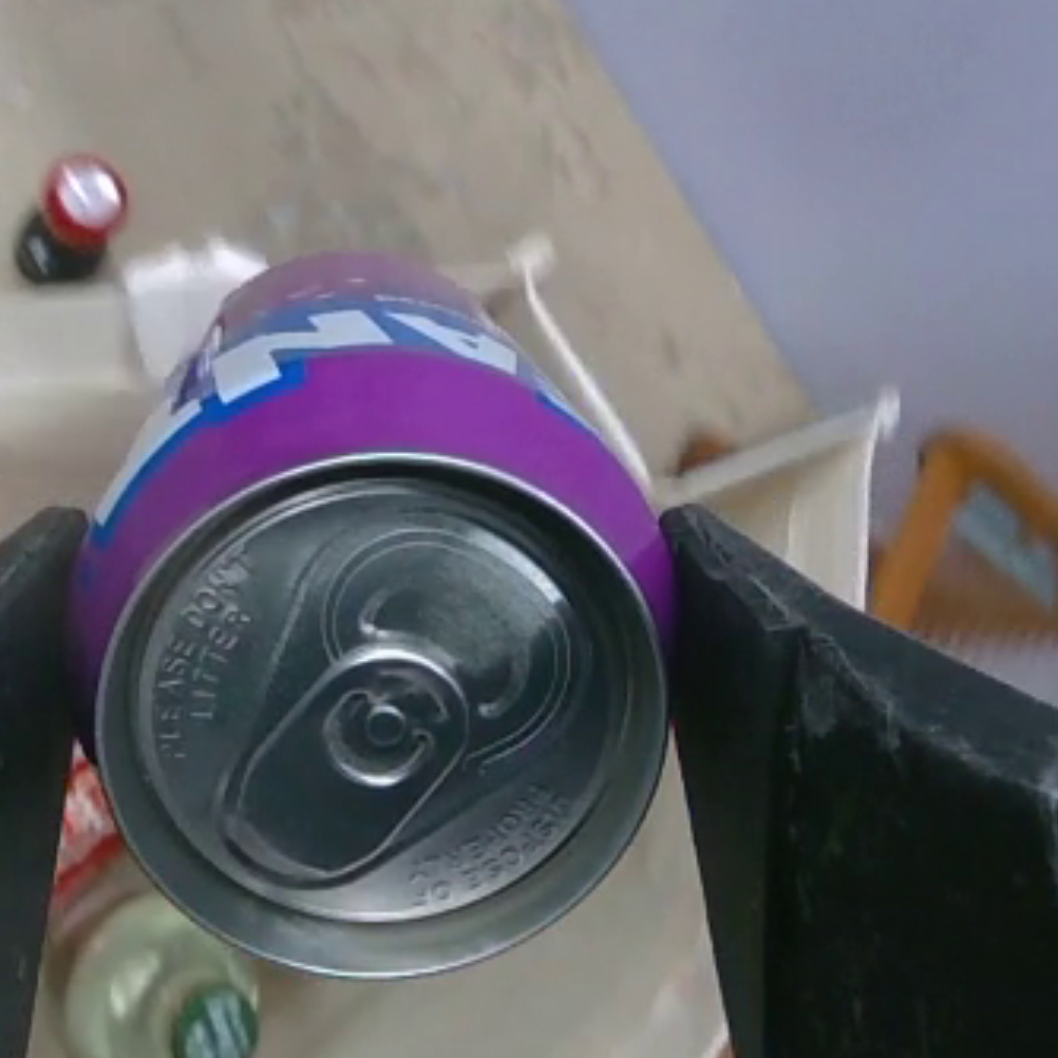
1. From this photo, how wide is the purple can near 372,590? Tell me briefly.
About 6.3 cm.
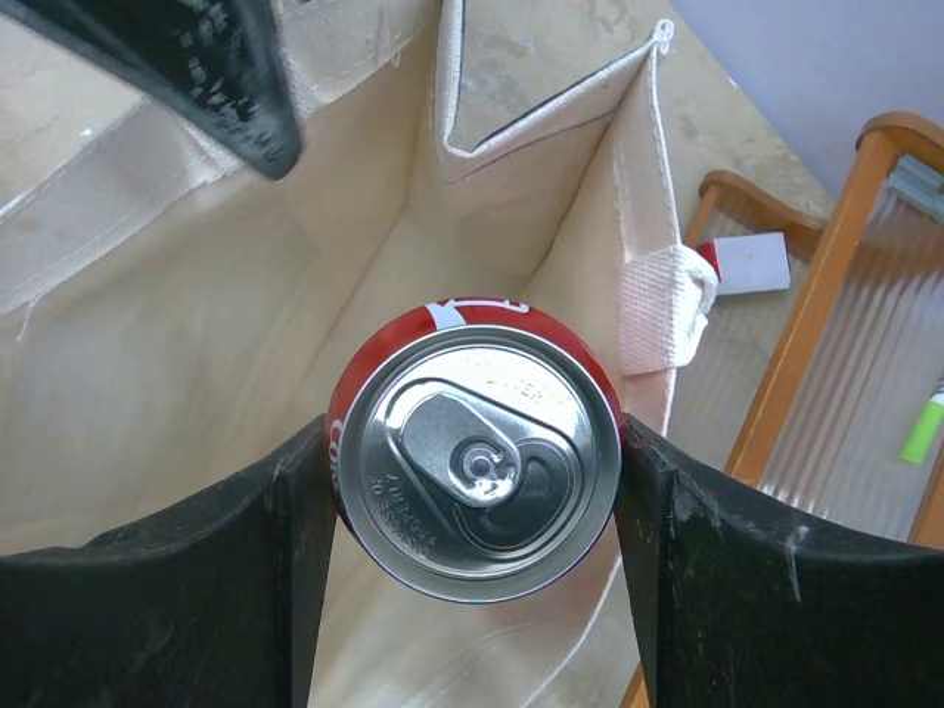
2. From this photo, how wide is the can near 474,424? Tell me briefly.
About 5.7 cm.
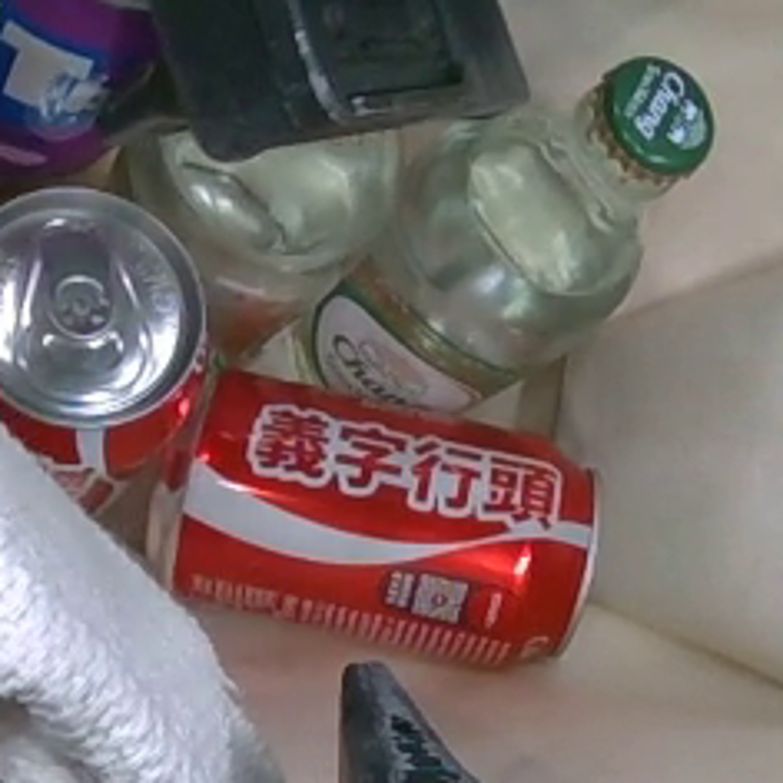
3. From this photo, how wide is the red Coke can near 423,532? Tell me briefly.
About 6.1 cm.
